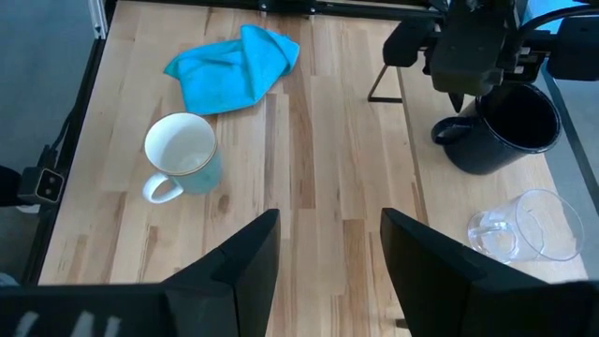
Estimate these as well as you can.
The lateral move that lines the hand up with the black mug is 25.2 centimeters right.
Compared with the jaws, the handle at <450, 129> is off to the right.
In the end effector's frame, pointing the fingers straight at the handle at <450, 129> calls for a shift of 16.4 centimeters right and 2.8 centimeters down.
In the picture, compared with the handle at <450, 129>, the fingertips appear lower.
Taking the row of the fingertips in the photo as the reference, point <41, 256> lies below it.
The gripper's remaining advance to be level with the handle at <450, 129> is 26.1 centimeters.
